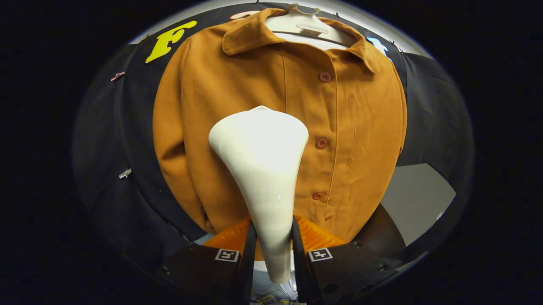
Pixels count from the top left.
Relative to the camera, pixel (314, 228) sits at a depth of 0.104 m.
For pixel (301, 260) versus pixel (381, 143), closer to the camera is pixel (301, 260).
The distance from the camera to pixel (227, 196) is 0.179 m.
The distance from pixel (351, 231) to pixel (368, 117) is 0.284 m.
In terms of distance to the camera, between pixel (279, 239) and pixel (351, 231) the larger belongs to pixel (351, 231).
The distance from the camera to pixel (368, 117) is 0.162 m.
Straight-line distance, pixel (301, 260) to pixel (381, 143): 0.225 m.
